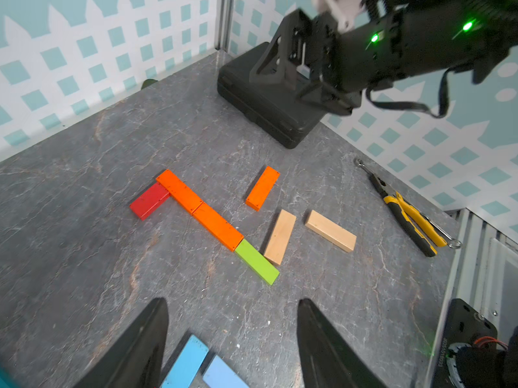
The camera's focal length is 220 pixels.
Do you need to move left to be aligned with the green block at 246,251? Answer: no
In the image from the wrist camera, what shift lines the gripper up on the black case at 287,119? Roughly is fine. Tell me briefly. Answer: The move is 116mm right and 6mm up.
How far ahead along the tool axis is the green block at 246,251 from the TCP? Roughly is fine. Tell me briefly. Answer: It's 206mm.
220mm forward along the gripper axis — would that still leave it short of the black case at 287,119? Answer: yes
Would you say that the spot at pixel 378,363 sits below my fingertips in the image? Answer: Yes.
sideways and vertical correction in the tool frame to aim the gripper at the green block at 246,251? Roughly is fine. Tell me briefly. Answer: Shift 25mm right and 154mm down.
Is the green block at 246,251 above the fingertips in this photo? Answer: Yes.
